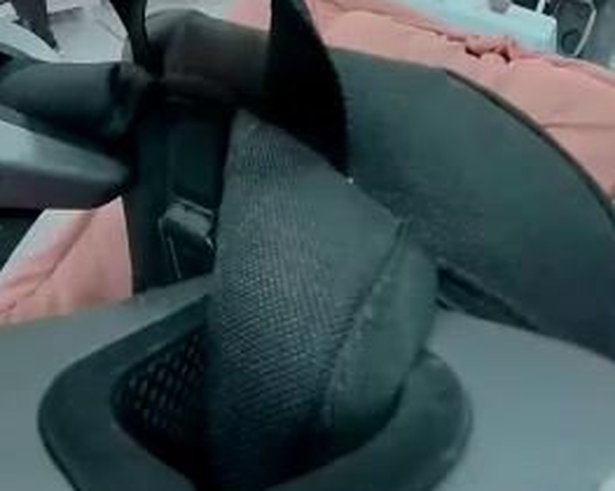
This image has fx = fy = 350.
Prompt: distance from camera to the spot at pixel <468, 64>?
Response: 33.2 cm

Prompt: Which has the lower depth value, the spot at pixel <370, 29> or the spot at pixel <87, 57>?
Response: the spot at pixel <370, 29>

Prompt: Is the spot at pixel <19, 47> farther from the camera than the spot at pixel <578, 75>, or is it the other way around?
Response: the spot at pixel <578, 75>

